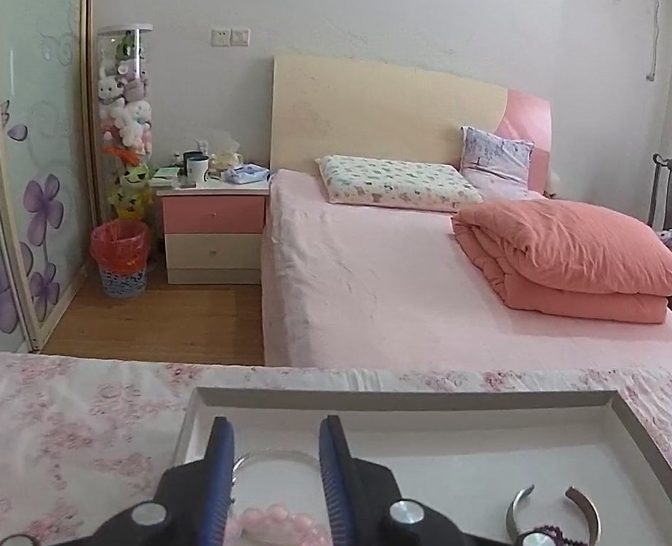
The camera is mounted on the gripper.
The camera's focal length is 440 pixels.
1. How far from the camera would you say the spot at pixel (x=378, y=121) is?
approx. 79.2 in
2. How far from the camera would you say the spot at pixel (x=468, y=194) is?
approx. 69.4 in
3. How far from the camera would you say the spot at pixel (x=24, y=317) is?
approx. 50.3 in
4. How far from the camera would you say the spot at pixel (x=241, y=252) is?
approx. 74.0 in
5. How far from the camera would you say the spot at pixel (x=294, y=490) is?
approx. 9.0 in
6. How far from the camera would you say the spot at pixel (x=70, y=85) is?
approx. 61.4 in
